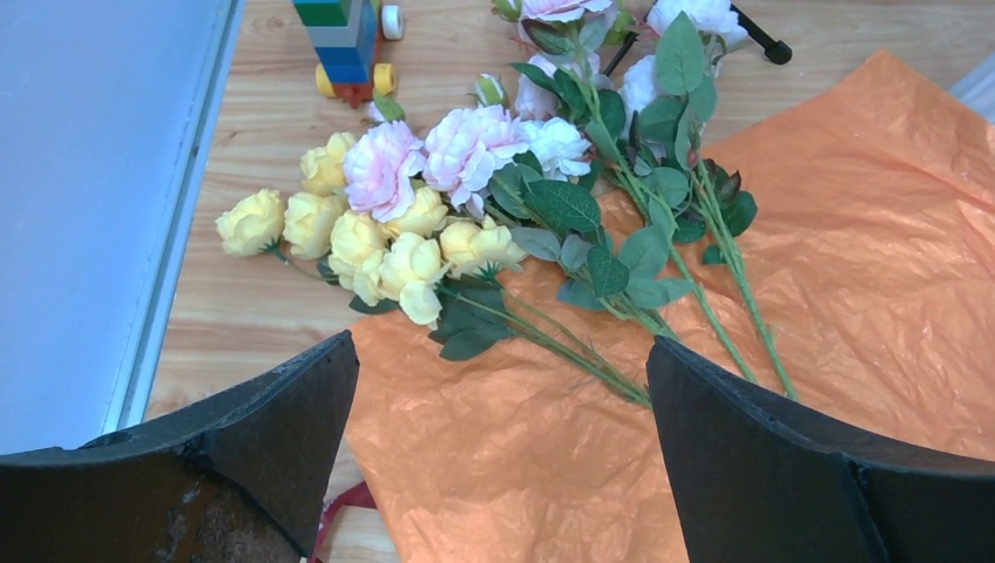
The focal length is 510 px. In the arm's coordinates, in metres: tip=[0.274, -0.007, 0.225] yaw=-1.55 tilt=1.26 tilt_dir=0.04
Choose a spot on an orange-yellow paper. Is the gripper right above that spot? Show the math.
Orange-yellow paper: at (509, 456)
Where the gripper would land: (511, 424)
Error right in the picture ~ 0.000 m
Error up in the picture ~ -0.022 m
Picture right, in the arm's axes = (cos(yaw), sin(yaw)) = (cos(-1.55), sin(-1.55)) = (0.021, -1.000)
Picture up, in the arm's axes = (-sin(yaw), cos(yaw)) = (1.000, 0.021)
Move = error right * picture right + error up * picture up = 0.000 * (0.021, -1.000) + (-0.022) * (1.000, 0.021) = (-0.022, 0.000) m
Target = tip + move = (0.274, -0.007) + (-0.022, 0.000) = (0.252, -0.007) m
Distance to move = sqrt((-0.022)**2 + 0.000**2) = 0.022 m
Lined up (within 0.02 m)? 0.022 >= 0.02, so no
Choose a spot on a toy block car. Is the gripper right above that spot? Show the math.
Toy block car: at (343, 70)
Where the gripper would land: (511, 424)
Error right in the picture ~ -0.135 m
Error up in the picture ~ 0.263 m
Picture right, in the arm's axes = (cos(yaw), sin(yaw)) = (cos(-1.55), sin(-1.55)) = (0.021, -1.000)
Picture up, in the arm's axes = (-sin(yaw), cos(yaw)) = (1.000, 0.021)
Move = error right * picture right + error up * picture up = -0.135 * (0.021, -1.000) + 0.263 * (1.000, 0.021) = (0.260, 0.141) m
Target = tip + move = (0.274, -0.007) + (0.260, 0.141) = (0.534, 0.134) m
Distance to move = sqrt(0.260**2 + 0.141**2) = 0.296 m
Lined up (within 0.02 m)? 0.296 >= 0.02, so no
